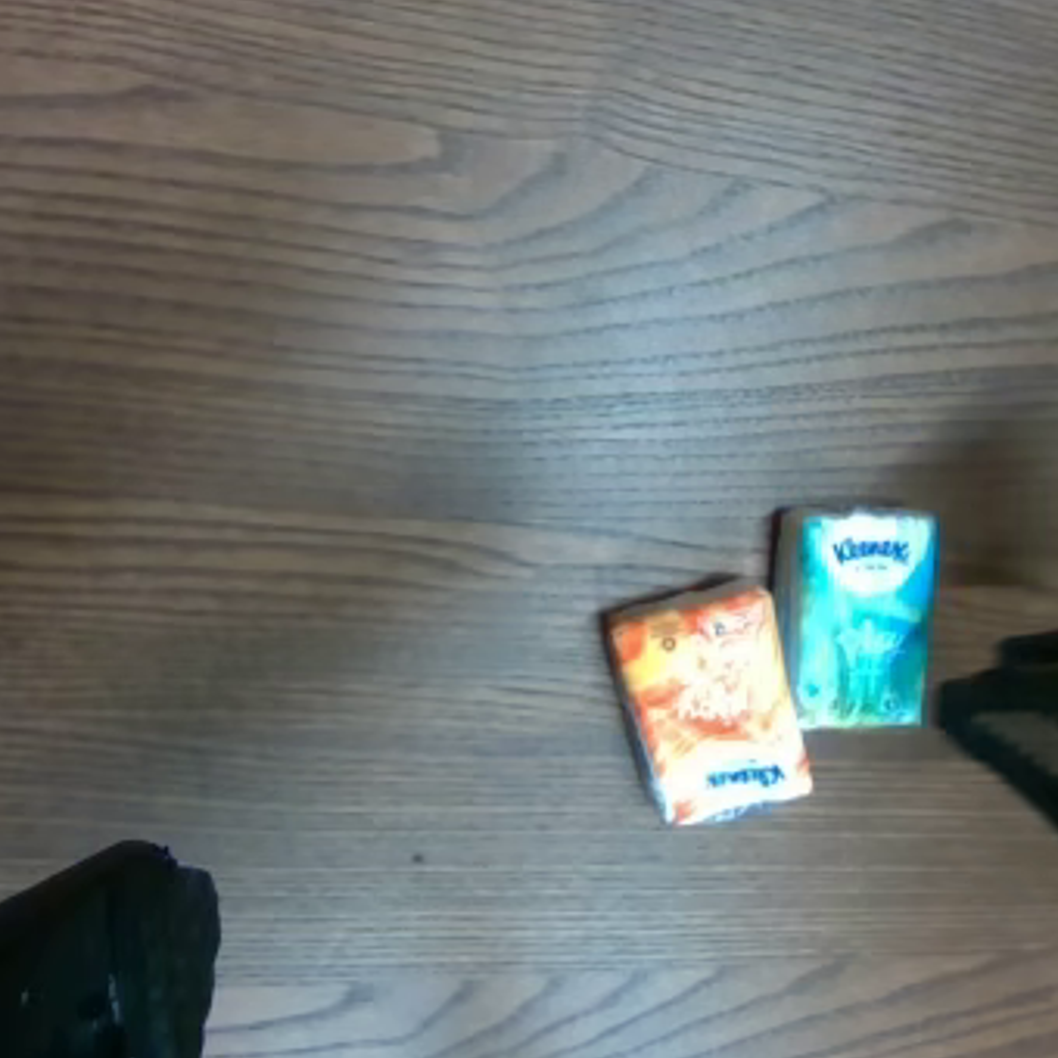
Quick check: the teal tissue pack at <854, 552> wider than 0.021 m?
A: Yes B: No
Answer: A
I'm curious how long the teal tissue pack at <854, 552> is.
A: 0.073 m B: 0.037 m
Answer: A
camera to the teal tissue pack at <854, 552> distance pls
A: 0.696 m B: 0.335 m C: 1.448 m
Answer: B
